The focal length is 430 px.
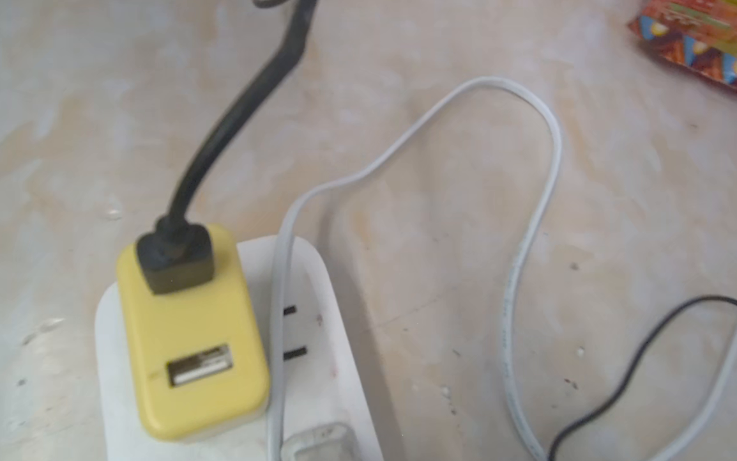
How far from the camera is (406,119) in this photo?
20.8 centimetres

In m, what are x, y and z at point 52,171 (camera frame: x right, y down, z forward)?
(-0.125, -0.022, 0.159)

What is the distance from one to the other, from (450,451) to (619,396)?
7.6 centimetres

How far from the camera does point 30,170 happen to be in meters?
0.157

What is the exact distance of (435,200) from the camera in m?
0.196

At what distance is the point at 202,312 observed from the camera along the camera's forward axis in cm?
9.8

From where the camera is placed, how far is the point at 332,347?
13.6 cm

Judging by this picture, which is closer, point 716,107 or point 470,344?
point 470,344

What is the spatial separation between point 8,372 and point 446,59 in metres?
0.225

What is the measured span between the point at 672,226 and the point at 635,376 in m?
0.078

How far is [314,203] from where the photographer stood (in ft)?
0.594

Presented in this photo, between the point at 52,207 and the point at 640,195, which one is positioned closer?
the point at 52,207

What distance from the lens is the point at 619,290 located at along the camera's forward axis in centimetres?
20.3

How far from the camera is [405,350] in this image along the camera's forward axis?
0.169 meters

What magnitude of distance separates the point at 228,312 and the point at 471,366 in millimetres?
108

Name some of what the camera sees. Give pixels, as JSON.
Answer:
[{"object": "white plug", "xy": [321, 444]}]

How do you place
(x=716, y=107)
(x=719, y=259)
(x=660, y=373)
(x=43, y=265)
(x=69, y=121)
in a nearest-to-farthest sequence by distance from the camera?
(x=43, y=265), (x=69, y=121), (x=660, y=373), (x=719, y=259), (x=716, y=107)

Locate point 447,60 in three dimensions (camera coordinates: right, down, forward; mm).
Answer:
(40, -83, 228)
